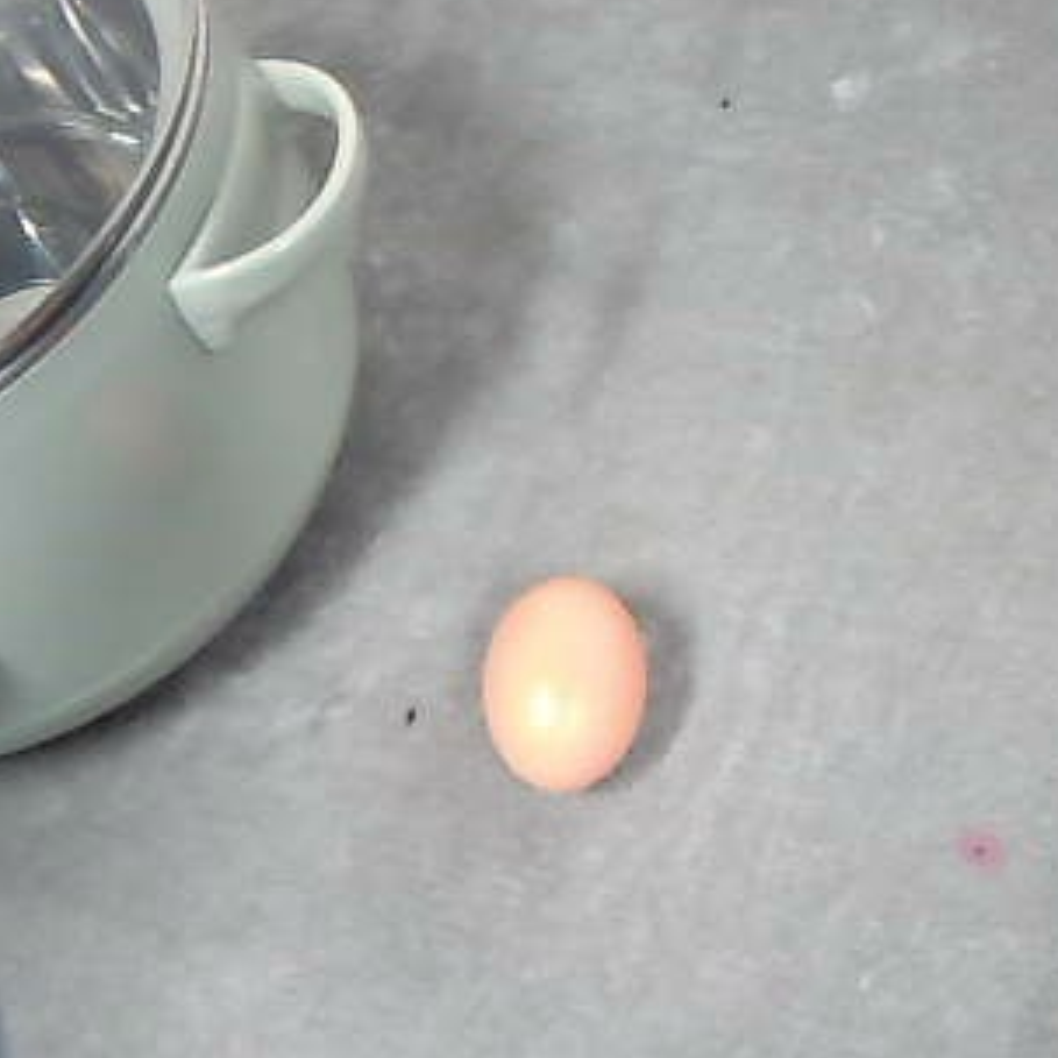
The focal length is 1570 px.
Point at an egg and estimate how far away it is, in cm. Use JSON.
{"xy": [567, 658], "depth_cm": 39.4}
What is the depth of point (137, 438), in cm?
37.1
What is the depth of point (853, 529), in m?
0.44
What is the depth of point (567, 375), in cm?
47.8
